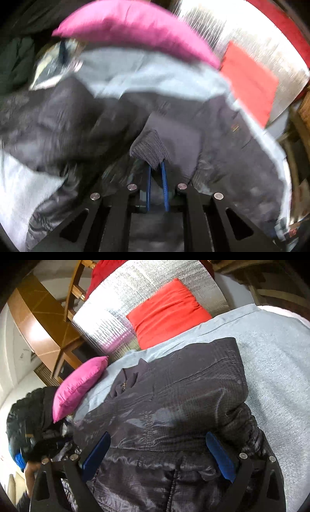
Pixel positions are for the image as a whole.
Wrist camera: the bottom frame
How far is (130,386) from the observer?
31.5cm

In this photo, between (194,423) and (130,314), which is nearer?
(194,423)

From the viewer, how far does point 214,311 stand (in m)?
0.509

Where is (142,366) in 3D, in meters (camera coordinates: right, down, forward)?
(-0.036, -0.086, 0.342)

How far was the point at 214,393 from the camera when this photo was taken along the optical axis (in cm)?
10.7

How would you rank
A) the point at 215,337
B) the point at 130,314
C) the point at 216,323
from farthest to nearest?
1. the point at 130,314
2. the point at 216,323
3. the point at 215,337

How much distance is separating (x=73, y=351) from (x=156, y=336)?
0.663m

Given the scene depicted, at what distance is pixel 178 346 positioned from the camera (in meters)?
0.337

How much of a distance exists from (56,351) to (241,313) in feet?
3.605

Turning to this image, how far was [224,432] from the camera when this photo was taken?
95 millimetres

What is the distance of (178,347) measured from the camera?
1.082 feet

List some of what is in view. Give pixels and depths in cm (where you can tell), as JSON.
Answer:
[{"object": "pale blue-grey sheet", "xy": [271, 361]}, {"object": "pink cushion", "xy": [77, 387], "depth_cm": 44.4}, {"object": "silver foil-faced panel", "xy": [120, 299], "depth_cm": 54.2}, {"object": "dark puffy garment", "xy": [26, 414]}, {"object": "dark padded jacket", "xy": [174, 395]}, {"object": "red cushion", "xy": [166, 314], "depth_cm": 47.2}]

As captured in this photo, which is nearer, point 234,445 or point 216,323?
point 234,445

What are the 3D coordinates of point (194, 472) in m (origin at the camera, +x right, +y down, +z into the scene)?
(0.035, 0.069, 0.088)

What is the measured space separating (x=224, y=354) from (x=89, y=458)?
0.581ft

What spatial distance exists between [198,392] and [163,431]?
0.058m

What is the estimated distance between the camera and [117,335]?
0.743m

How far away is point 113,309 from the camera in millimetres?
595
